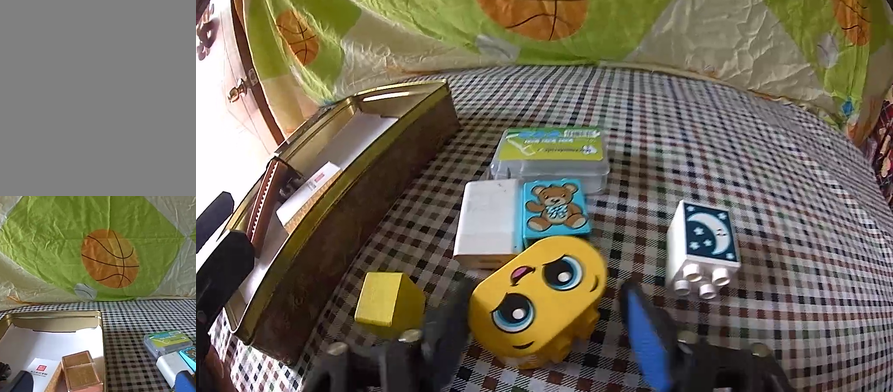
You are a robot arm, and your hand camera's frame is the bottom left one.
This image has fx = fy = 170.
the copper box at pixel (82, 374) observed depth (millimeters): 193
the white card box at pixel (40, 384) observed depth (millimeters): 164
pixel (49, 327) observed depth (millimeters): 328
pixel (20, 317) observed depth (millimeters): 322
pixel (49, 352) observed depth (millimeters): 264
